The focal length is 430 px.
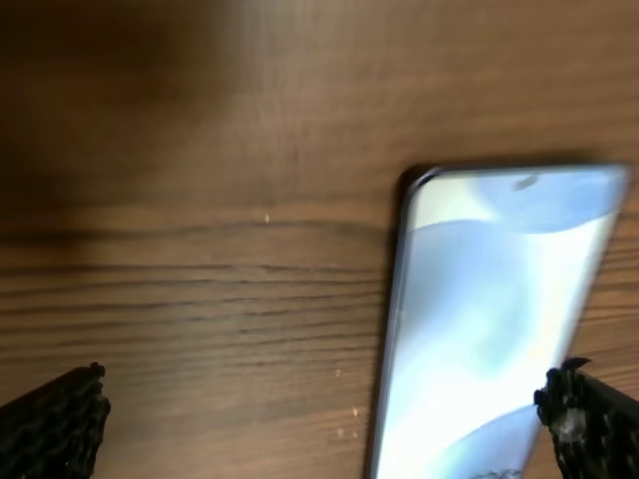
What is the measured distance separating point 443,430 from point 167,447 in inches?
4.24

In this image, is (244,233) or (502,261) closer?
(244,233)

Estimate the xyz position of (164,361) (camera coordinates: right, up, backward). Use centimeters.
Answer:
(-4.8, -3.8, -13.3)

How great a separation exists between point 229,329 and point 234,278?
0.059ft

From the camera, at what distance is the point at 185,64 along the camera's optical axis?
101 mm

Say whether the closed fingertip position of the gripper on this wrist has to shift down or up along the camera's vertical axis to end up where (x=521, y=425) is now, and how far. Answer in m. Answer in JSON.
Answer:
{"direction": "down", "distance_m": 0.047}

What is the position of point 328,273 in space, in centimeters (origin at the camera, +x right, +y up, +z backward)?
(0.3, -1.1, -13.6)

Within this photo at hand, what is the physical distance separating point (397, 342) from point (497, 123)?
0.078m

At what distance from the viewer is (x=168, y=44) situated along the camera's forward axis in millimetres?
99

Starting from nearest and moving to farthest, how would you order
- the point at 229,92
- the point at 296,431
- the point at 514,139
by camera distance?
the point at 229,92, the point at 514,139, the point at 296,431

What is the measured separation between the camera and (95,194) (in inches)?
4.24

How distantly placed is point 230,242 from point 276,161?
27 millimetres

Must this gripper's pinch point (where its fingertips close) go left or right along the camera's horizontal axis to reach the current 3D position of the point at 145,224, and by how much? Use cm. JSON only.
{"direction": "left", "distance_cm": 4.4}

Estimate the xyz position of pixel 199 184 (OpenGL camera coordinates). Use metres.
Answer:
(-0.032, 0.015, -0.114)

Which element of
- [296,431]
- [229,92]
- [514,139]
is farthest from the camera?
[296,431]

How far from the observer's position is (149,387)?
0.446ft

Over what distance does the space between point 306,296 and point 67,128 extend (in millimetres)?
80

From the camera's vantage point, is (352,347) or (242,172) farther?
(352,347)

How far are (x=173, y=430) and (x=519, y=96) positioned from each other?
154 millimetres

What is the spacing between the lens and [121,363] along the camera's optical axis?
13.0 centimetres

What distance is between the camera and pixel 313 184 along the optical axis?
123 mm

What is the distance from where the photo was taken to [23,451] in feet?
0.224

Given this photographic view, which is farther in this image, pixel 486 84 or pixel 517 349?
pixel 517 349

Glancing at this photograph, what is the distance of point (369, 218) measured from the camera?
132 mm

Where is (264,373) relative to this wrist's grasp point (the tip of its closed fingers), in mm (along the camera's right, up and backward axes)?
(-16, -11, -51)

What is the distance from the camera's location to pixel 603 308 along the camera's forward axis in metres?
0.180

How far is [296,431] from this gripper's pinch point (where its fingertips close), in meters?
0.077
